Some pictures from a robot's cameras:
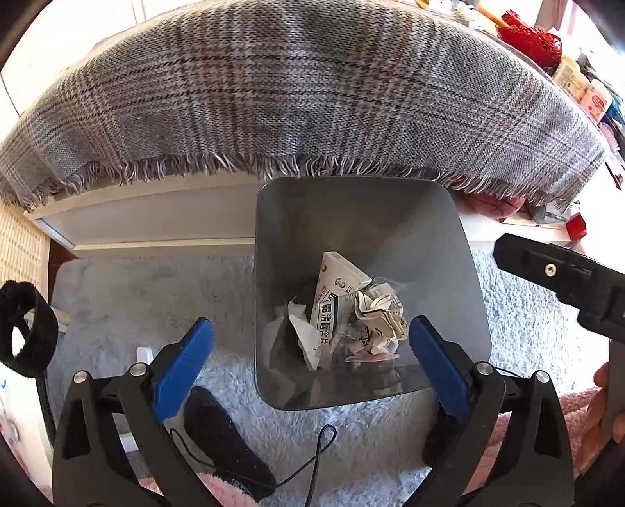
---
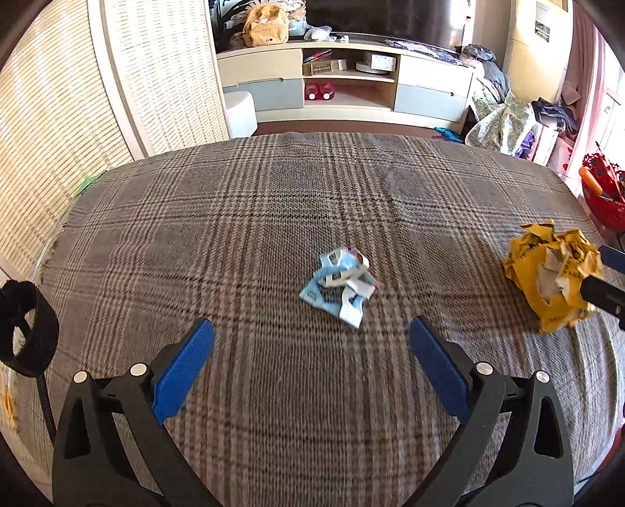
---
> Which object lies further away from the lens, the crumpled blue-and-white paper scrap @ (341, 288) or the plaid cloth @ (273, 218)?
plaid cloth
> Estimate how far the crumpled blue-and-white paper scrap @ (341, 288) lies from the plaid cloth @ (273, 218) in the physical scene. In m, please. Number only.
0.097
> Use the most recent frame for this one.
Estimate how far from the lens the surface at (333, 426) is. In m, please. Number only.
0.117
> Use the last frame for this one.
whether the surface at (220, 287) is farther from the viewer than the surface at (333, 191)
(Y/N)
N
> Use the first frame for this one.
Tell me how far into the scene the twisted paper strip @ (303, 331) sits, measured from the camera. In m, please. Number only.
0.295
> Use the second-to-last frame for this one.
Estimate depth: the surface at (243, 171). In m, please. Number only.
0.201
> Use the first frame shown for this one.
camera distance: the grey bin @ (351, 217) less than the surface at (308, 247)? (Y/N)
Y
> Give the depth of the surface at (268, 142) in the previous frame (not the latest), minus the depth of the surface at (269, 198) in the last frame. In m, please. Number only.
-0.059
